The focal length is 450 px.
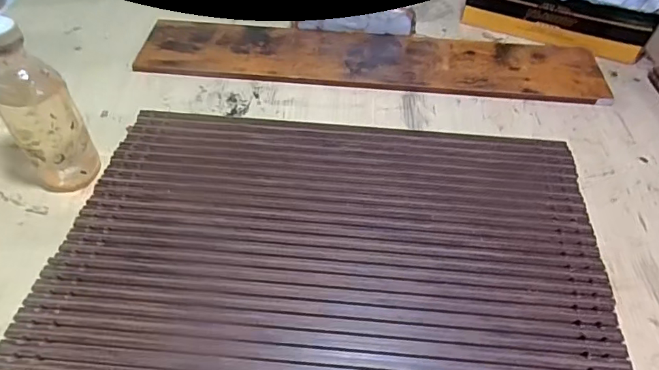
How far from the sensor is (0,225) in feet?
1.770

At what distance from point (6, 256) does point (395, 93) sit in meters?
0.560

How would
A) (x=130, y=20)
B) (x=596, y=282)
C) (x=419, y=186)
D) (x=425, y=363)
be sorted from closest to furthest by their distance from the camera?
(x=425, y=363) < (x=596, y=282) < (x=419, y=186) < (x=130, y=20)

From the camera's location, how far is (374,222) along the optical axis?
500 millimetres

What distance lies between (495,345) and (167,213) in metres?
0.363

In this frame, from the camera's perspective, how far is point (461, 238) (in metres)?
0.492

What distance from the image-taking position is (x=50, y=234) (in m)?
0.528

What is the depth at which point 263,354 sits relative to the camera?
402 mm

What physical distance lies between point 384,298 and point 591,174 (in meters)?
0.376

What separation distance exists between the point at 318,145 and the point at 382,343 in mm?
259

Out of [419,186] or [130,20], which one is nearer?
[419,186]

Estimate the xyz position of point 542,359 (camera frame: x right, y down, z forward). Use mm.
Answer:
(193, 158, 412)

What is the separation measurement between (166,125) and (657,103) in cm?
75.5

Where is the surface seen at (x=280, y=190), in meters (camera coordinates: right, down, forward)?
(-0.056, 0.006, 0.526)

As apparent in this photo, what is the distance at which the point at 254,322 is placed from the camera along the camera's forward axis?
16.60 inches

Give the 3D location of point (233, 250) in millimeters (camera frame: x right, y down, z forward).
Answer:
(-99, 68, 472)

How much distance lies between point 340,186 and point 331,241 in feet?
0.261

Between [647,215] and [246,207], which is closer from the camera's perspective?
[246,207]

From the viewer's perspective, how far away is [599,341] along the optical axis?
420mm

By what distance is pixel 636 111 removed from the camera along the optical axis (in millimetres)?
715

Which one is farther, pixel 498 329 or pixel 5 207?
pixel 5 207

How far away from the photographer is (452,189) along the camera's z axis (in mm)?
537

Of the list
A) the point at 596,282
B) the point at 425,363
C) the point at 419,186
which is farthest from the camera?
the point at 419,186
